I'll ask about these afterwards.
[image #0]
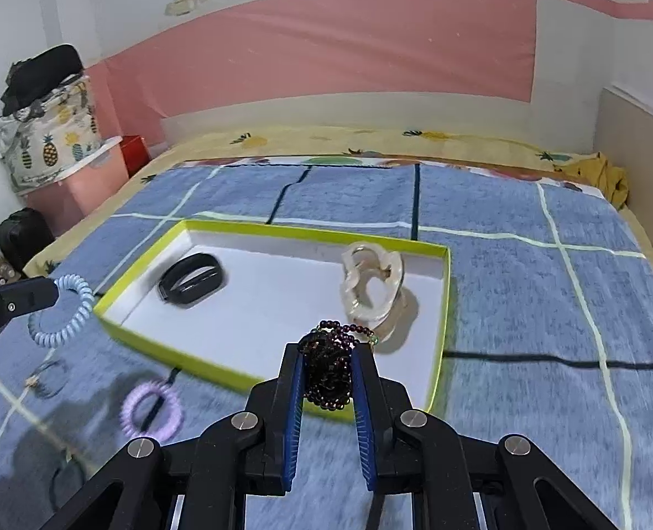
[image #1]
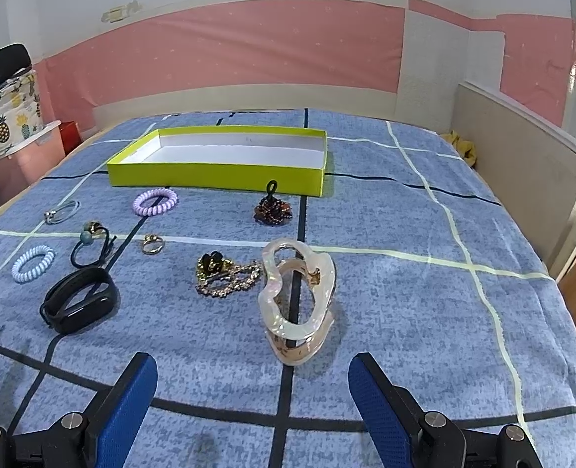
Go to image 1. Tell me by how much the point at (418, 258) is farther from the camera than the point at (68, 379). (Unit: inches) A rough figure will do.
5 inches
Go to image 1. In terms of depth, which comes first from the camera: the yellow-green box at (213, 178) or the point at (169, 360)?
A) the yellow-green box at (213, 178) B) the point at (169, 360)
B)
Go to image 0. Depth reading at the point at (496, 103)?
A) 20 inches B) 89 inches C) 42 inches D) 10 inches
C)
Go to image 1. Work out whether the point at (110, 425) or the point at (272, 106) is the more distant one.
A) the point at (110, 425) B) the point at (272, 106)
B)
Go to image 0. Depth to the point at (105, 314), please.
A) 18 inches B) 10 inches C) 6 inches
B)
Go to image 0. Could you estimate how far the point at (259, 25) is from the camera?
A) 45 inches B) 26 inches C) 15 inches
A)
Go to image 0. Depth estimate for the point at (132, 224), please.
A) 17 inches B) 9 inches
A)
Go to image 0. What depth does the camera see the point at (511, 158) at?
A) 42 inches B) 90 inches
A)
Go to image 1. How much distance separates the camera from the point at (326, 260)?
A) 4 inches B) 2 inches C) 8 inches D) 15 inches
C)
